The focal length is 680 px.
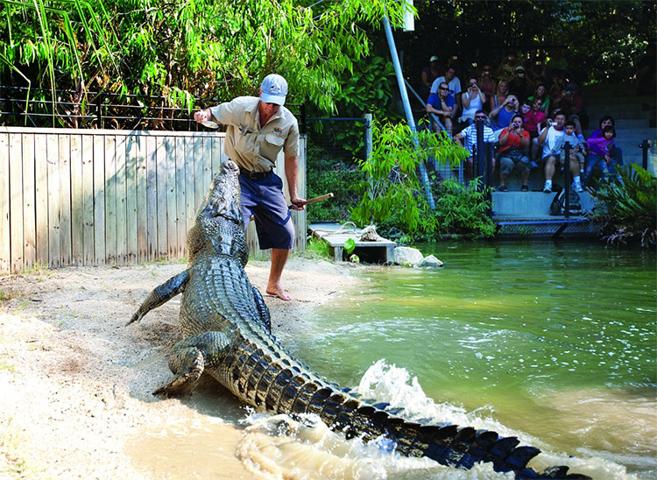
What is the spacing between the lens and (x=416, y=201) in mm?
10922

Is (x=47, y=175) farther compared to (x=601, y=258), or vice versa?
(x=601, y=258)

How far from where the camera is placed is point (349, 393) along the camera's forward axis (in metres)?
2.94

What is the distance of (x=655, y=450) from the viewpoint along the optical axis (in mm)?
2949

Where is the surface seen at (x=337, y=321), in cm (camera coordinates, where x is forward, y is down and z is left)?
(508, 62, -7)

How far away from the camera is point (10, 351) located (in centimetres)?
361

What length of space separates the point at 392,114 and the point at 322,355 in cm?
1066

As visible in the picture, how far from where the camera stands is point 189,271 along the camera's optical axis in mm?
4438

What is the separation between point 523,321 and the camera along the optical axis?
5.21 m

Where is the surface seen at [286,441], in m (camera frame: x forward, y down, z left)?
(2.89, 0.86, 0.18)

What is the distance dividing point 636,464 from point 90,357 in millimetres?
2767

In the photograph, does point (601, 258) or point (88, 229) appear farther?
point (601, 258)

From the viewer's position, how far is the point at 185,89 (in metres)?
7.38

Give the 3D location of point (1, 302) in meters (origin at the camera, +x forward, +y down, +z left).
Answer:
(4.70, 0.44, 2.28)

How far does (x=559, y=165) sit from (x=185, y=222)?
838 centimetres

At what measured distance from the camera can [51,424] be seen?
2863 millimetres

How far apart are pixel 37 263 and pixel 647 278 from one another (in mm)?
6138

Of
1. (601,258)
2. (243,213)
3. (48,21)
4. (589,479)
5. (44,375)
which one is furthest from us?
(601,258)

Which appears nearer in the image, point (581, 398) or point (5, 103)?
point (581, 398)

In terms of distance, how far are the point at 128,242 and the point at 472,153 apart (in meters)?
7.14

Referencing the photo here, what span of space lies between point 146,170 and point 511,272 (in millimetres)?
4120

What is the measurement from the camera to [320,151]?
1229cm

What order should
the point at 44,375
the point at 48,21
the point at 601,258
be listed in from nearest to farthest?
the point at 44,375
the point at 48,21
the point at 601,258
